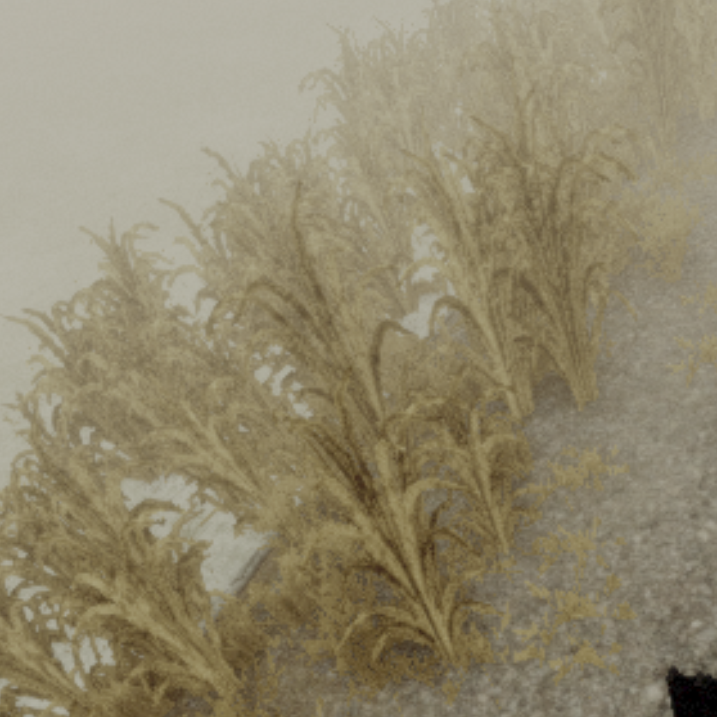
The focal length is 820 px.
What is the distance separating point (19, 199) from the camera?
64.0 ft

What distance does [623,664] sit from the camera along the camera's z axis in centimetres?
394

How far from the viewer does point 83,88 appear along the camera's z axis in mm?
28339

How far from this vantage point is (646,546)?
4555mm

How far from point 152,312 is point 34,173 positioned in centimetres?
1453

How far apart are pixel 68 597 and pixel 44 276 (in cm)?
1096

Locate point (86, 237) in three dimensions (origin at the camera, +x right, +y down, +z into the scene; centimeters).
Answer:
(-444, -184, 1555)

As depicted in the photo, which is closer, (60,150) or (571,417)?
(571,417)

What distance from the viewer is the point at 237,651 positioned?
4901 mm

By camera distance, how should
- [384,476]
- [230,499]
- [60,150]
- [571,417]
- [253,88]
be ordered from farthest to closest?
1. [60,150]
2. [253,88]
3. [230,499]
4. [571,417]
5. [384,476]

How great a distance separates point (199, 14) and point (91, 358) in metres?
29.7

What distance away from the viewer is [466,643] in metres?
4.24

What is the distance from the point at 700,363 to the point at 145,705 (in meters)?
4.41

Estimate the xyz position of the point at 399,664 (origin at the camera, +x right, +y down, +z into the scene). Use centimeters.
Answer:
(22, 166, 425)

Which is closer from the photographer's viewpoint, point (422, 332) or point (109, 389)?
point (109, 389)

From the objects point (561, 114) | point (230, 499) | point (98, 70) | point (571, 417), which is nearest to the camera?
point (571, 417)

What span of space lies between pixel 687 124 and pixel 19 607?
832 cm

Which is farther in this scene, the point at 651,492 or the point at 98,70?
the point at 98,70

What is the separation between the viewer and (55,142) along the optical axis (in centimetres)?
2316

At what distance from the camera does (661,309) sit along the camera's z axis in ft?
21.6
